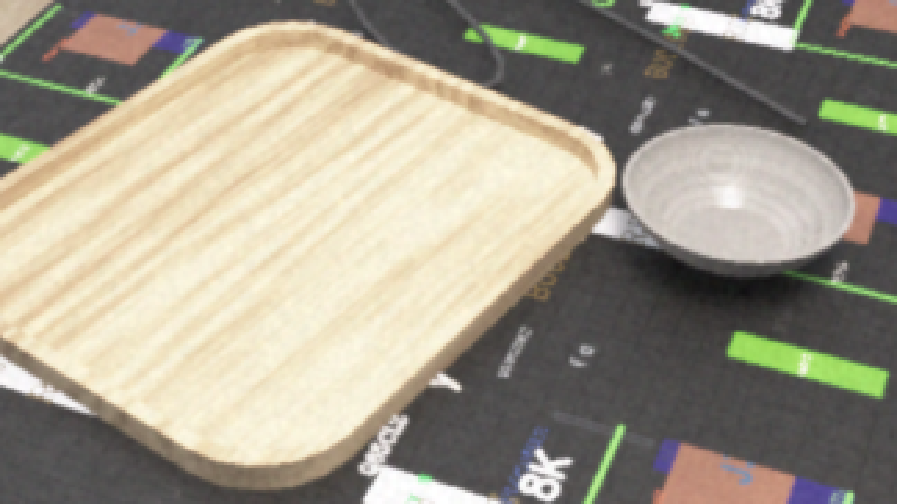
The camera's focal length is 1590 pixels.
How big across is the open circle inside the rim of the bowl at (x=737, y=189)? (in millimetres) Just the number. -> 102
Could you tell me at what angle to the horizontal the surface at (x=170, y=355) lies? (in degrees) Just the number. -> 0
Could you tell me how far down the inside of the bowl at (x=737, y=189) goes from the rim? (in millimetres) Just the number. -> 29
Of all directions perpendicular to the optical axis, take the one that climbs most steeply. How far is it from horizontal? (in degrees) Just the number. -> 51
